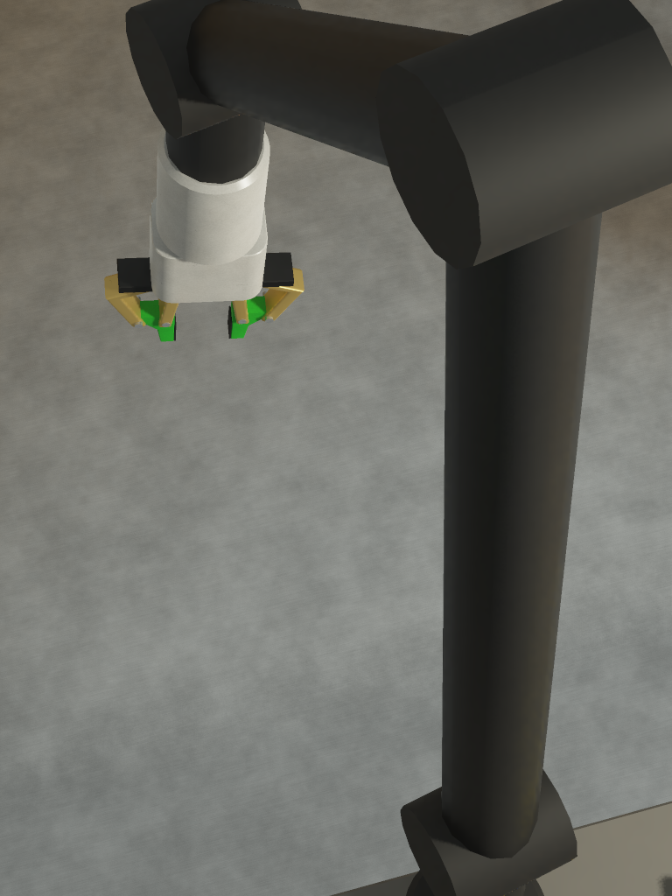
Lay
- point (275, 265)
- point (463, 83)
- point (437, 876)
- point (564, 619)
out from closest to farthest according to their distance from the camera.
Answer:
1. point (463, 83)
2. point (437, 876)
3. point (275, 265)
4. point (564, 619)

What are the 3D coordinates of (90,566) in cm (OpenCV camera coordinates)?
(-27.6, 13.3, 201.0)

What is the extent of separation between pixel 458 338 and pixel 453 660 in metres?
0.197

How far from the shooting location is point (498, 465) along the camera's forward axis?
591mm

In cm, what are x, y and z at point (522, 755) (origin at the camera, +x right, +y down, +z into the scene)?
(7.9, 13.1, 75.9)

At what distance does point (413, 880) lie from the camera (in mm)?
976

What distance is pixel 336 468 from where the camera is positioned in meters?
2.078

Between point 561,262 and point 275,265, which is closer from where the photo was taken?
point 561,262

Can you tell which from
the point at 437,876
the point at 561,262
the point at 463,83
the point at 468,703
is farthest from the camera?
the point at 437,876

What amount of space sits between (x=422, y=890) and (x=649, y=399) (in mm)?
1238

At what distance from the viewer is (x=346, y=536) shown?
202.7cm

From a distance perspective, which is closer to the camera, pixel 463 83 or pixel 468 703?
pixel 463 83

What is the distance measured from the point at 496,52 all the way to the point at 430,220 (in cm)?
5.4

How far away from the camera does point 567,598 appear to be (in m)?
1.978

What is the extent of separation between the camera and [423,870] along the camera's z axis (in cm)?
87.9

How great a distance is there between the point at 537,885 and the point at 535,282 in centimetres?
54.0

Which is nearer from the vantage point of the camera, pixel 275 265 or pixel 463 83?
pixel 463 83

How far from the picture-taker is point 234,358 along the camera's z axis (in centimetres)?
216.9

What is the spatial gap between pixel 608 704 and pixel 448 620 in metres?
1.254

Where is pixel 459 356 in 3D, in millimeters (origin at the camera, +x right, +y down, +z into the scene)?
(39, -29, 559)

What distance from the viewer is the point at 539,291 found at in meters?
0.522

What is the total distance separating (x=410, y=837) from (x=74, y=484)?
49.23 inches

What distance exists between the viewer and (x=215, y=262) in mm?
895
